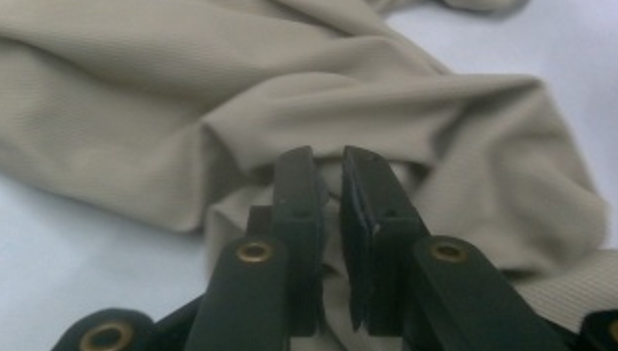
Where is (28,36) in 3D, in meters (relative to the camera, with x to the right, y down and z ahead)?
(-0.088, -0.043, 0.128)

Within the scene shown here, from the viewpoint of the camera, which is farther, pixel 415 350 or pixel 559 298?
pixel 559 298

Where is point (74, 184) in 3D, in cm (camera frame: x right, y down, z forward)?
(-6.4, 0.2, 11.4)

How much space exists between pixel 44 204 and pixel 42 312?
30mm

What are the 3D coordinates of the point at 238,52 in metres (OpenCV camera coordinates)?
(-0.025, -0.042, 0.147)

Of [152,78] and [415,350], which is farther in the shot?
[152,78]

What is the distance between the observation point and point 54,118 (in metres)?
0.12

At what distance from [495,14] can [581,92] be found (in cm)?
5.8

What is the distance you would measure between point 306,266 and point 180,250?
0.05 meters

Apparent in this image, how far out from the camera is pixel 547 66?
219mm

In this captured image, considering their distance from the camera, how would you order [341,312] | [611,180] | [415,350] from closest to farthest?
[415,350] → [341,312] → [611,180]

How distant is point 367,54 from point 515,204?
0.07 meters

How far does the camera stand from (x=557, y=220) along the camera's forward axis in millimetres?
119

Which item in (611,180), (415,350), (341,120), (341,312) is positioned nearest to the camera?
(415,350)

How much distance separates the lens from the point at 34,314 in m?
0.12

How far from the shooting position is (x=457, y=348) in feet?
0.19

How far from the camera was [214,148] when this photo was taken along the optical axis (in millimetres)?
122

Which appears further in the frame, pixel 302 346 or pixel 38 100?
pixel 38 100

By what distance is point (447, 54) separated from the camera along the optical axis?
0.21m

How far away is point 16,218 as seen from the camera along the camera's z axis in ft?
0.41

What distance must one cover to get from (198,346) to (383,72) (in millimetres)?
130

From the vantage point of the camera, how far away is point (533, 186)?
121 millimetres

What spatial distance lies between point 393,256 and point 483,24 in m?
0.19
